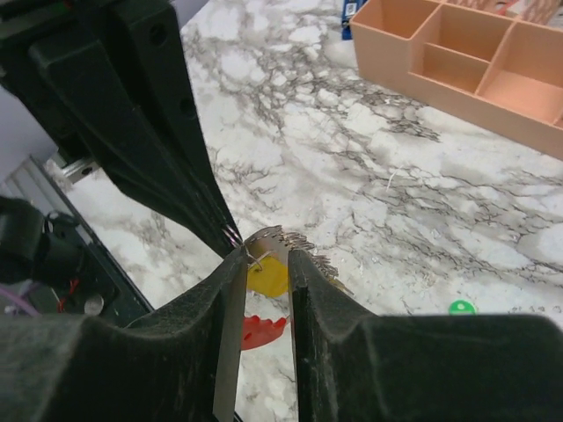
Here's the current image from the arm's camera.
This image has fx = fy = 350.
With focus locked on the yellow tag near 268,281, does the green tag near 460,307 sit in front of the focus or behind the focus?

behind the focus

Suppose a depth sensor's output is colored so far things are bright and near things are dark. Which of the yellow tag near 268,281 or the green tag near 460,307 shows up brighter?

the green tag

